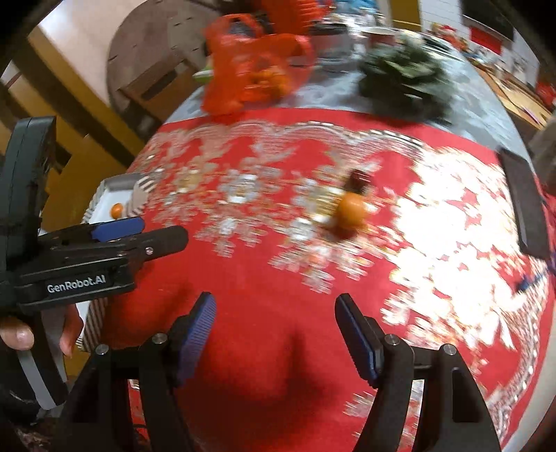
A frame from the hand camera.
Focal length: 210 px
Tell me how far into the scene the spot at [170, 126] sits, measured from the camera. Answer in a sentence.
The depth of the spot at [170, 126] is 43.1 cm.

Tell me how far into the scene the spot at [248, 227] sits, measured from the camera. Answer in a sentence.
The depth of the spot at [248, 227] is 22.9 cm.

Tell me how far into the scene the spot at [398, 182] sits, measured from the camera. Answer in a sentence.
The depth of the spot at [398, 182] is 19.4 cm.

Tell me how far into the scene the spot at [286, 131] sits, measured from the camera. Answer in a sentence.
The depth of the spot at [286, 131] is 27.7 cm.

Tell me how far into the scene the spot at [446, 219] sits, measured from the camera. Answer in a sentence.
The depth of the spot at [446, 219] is 16.1 cm.

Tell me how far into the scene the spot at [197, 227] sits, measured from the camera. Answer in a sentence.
The depth of the spot at [197, 227] is 25.4 cm.

